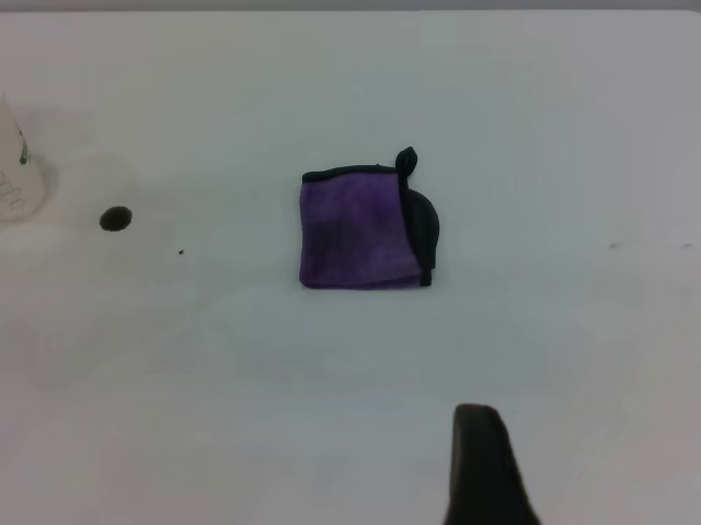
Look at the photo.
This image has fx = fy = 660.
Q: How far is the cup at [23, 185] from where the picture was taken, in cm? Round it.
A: approx. 59 cm
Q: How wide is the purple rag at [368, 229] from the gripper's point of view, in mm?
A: approx. 120 mm
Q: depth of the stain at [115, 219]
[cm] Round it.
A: approx. 61 cm
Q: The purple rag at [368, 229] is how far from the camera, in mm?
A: approx. 578 mm
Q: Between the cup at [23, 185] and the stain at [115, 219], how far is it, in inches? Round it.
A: approx. 3 in
